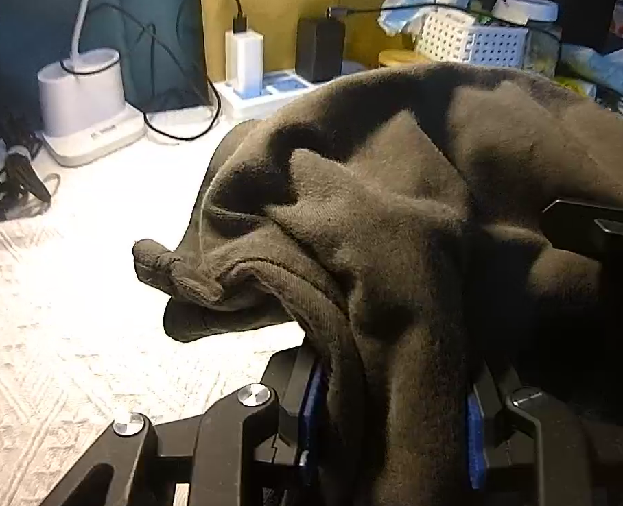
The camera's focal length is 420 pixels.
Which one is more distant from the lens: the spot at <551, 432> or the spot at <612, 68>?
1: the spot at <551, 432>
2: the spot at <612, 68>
2

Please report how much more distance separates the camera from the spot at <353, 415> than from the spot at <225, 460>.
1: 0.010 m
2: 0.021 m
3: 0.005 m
2

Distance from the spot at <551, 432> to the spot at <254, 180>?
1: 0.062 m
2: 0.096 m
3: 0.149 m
2

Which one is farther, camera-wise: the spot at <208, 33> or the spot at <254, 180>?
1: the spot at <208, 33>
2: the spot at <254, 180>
1

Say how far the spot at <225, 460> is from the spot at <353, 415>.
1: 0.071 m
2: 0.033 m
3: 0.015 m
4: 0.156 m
2

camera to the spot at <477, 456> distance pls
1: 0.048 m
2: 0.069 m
2

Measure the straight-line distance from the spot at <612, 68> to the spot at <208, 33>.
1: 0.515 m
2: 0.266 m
1

